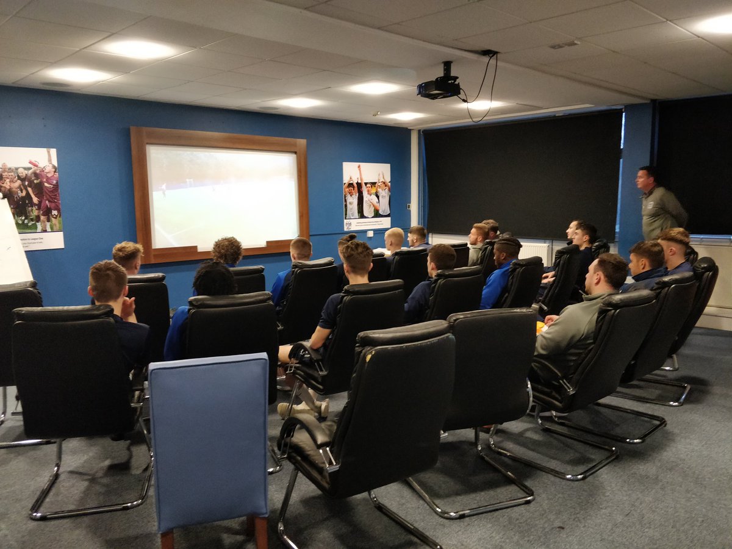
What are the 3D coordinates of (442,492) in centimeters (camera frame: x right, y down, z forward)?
(37, 107, 271)

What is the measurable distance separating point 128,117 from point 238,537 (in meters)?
5.45

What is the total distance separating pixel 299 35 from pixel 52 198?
11.9ft

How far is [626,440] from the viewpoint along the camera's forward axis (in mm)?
3262

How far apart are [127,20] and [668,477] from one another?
164 inches

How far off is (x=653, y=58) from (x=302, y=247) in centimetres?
342

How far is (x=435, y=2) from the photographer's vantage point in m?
3.35

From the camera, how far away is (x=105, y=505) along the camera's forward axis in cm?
259

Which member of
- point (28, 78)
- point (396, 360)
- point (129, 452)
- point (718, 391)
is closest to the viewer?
point (396, 360)

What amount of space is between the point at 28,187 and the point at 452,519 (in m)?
5.47

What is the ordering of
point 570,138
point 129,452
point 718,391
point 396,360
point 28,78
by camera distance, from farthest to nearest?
1. point 570,138
2. point 28,78
3. point 718,391
4. point 129,452
5. point 396,360

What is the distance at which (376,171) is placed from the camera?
9.14m

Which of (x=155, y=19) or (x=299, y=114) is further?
(x=299, y=114)

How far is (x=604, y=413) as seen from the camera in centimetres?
376

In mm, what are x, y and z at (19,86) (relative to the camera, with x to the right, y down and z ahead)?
(-3538, -1917, 5652)

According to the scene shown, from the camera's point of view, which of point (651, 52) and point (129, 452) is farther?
point (651, 52)

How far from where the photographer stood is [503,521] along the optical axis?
2455mm

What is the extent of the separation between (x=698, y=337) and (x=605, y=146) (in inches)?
113

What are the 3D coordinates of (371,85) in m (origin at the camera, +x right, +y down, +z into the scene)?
(0.05, -1.99, 5.82)

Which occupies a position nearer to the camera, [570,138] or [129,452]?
[129,452]

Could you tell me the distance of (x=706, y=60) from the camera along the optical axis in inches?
192

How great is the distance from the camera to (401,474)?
2074 mm

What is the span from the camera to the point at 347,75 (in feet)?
17.4
